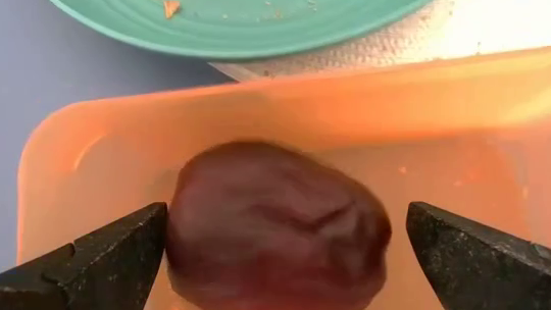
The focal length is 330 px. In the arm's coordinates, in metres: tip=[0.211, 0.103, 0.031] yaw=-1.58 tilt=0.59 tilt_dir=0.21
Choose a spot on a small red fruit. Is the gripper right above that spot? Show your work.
Small red fruit: pixel (278, 231)
Where the gripper would land: (286, 214)
Error right in the image ≈ -0.002 m
Error up in the image ≈ -0.006 m
Image right, in the arm's axes = (cos(yaw), sin(yaw)) = (cos(-1.58), sin(-1.58)) = (-0.009, -1.000)
Image up, in the arm's axes = (-sin(yaw), cos(yaw)) = (1.000, -0.009)
Move = error right × image right + error up × image up = -0.002 × (-0.009, -1.000) + (-0.006) × (1.000, -0.009) = (-0.006, 0.002) m
New position = tip + move = (0.211, 0.103) + (-0.006, 0.002) = (0.205, 0.105) m
Distance to move = √((-0.006)² + 0.002²) = 0.006 m
Lined up (within 0.02 m)? 0.006 < 0.02, so yes
